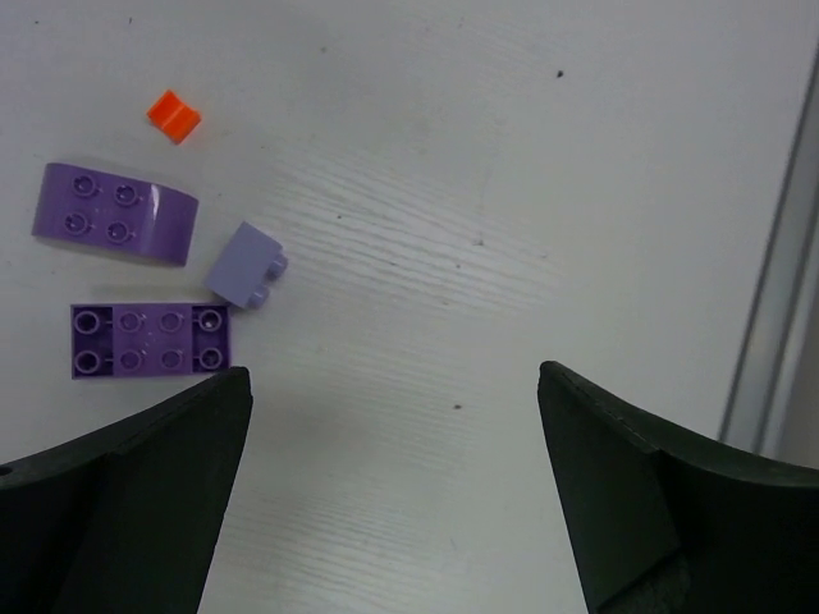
- On which side should I place a label so it sits over the small purple brick near (251, 259), left or right?
A) left B) right
- A
- Which edge should a side-to-side scan start from, left or right, if the small purple brick near (251, 259) is meant to come ahead of the larger purple brick near (90, 207)?
A) left B) right
- B
- Is a left pan the correct fix for the larger purple brick near (90, 207) being off-centre?
A) no B) yes
- B
